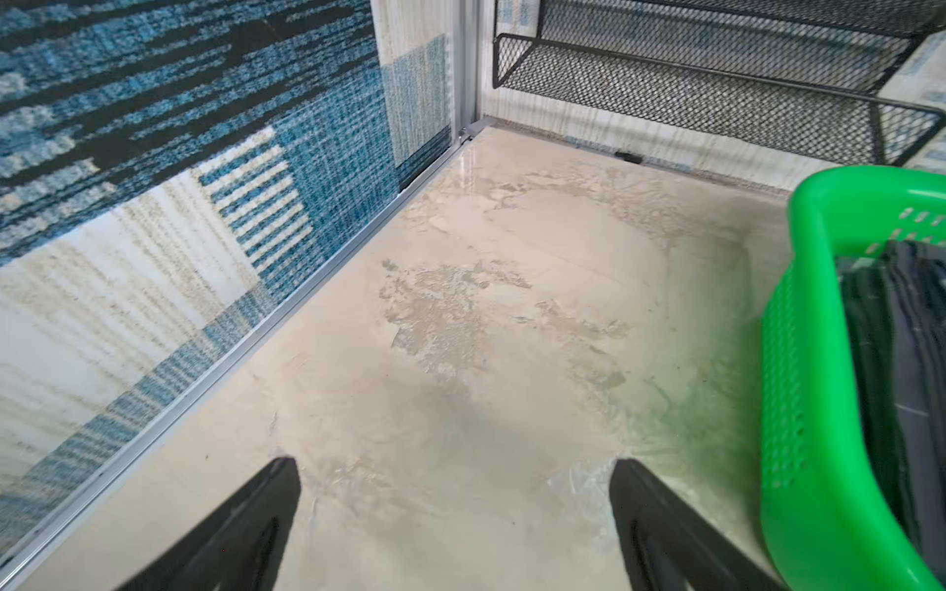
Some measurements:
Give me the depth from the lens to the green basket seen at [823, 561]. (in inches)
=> 5.0
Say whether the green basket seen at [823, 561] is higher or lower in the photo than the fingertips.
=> lower
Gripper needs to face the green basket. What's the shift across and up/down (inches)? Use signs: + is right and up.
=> (5.5, -2.3)
